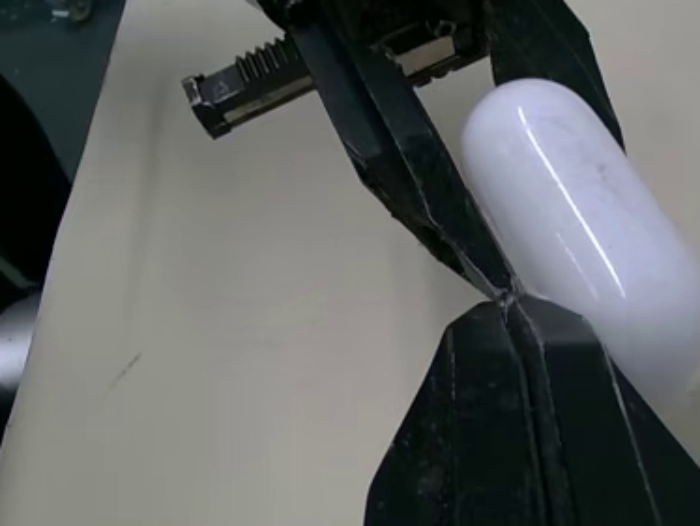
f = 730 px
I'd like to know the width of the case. 2.3 cm
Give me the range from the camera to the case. 10.1 cm
